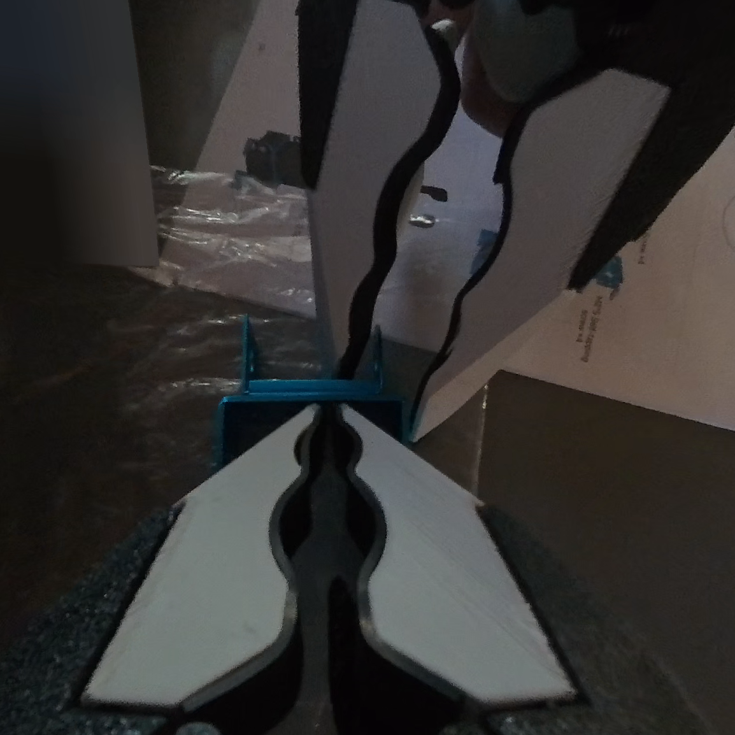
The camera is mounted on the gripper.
[request] Is the bracket located at (223,431) located more distant from the camera compared to the surface at (266,480)? (Y/N)
[reply] Y.
[request] What's the 3D distance the bracket located at (223,431) to the surface at (372,14)?
[reply] 10.4 cm.
[request] How far does the camera sit from the surface at (130,571)?
[reply] 7.5 cm.
[request] quick check: the surface at (149,692) or the surface at (637,584) closer to cam?
[reply] The surface at (149,692).
[request] I'd like to know the distance between the surface at (220,620) and the surface at (278,95).
[reply] 20.8 cm.
[request] Okay, the surface at (220,620) versus the surface at (278,95): which one's closer to the camera?
[reply] The surface at (220,620).
[request] Where along the depth axis is the surface at (372,14), counting from the camera?
[reply] 12.9 cm.
